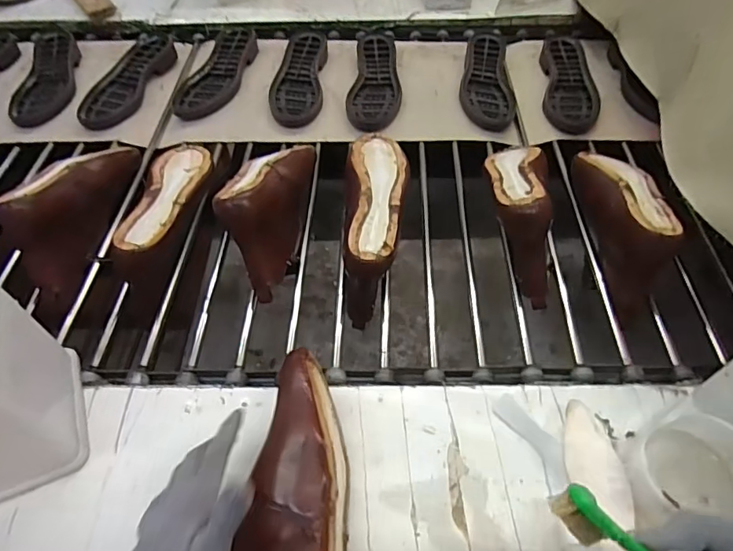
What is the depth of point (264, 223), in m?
0.655
